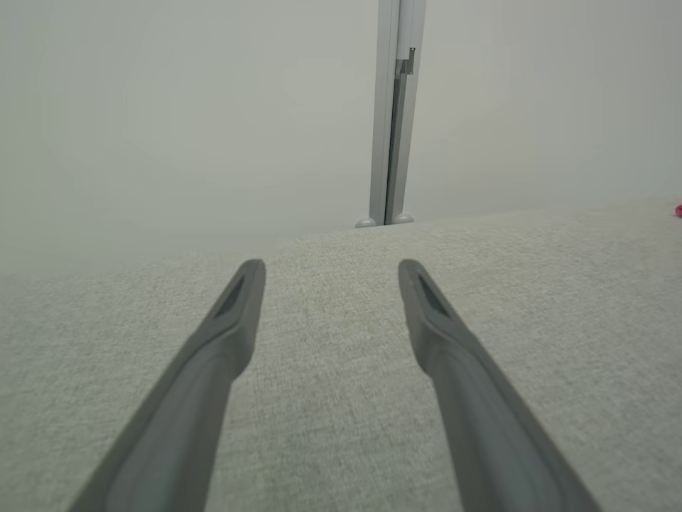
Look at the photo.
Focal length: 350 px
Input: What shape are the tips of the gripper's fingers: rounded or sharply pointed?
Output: The tips of the gripper's fingers are rounded.
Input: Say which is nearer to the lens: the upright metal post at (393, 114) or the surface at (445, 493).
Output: surface at (445, 493)
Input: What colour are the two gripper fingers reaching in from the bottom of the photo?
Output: The two gripper fingers are grey.
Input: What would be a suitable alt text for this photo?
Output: A two-fingered gripper reaches over a pale fabric-like surface towards a plain, light backdrop with an upright metal post.
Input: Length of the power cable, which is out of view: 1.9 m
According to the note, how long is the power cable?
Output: 1.9 m
